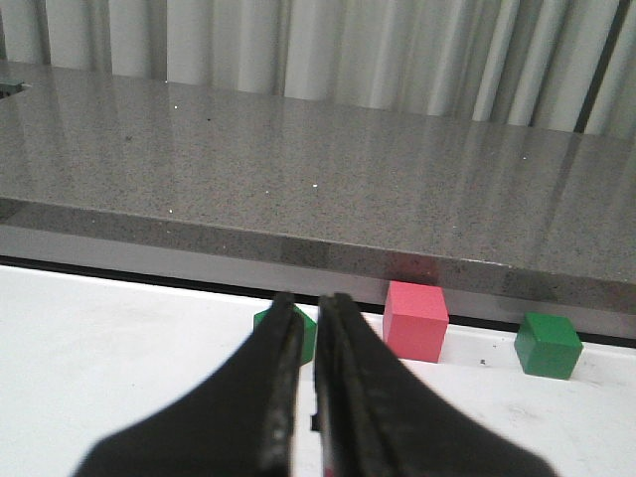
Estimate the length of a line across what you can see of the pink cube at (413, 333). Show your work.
Actual span ≈ 8.2 cm
Edge pixels: (410, 359), (420, 285)
Apparent span = √((420 - 410)² + (359 - 285)²) = 75 px
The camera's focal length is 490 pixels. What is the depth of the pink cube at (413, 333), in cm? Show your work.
Depth = focal length × actual span / apparent span = 490 × 8.2 / 75 = 53.6 cm
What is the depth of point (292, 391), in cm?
9.3
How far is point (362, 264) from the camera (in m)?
0.577
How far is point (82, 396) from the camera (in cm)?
45.9
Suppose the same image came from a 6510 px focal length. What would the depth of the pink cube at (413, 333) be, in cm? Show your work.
Depth = focal length × actual span / apparent span = 6510 × 8.2 / 75 = 711.8 cm
